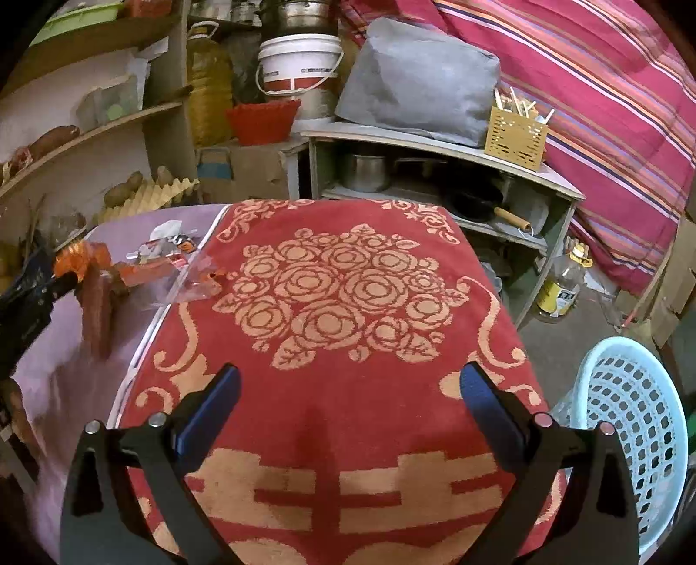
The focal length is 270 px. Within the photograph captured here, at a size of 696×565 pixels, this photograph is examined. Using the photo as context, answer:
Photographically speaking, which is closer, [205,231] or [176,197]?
[205,231]

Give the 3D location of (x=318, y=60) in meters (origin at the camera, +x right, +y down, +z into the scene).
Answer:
(-0.100, -0.732, 0.639)

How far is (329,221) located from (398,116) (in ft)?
1.700

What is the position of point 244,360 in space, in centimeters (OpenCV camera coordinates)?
(-8.0, 5.7, 18.8)

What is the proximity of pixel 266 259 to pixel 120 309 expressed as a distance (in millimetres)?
184

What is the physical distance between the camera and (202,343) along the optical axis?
19.6 centimetres

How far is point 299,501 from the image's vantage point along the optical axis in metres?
0.114

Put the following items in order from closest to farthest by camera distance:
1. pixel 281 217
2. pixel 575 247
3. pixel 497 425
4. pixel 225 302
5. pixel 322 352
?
pixel 497 425
pixel 322 352
pixel 225 302
pixel 281 217
pixel 575 247

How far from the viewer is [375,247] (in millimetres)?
305

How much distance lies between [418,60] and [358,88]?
24.3 cm

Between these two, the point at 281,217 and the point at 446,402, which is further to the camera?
the point at 281,217

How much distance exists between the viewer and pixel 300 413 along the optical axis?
6.28 inches

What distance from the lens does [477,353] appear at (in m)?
0.192

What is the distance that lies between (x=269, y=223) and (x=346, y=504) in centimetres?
32.2

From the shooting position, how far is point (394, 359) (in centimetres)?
19.3

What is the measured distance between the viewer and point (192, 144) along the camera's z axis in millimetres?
615

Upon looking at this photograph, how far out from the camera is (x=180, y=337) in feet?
0.653

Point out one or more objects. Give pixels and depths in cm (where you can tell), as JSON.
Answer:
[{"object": "red rose-patterned cloth", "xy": [340, 305], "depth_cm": 23.5}, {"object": "low shelf", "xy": [435, 143], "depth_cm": 58.1}, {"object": "pale blue plastic basket", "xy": [630, 434]}]
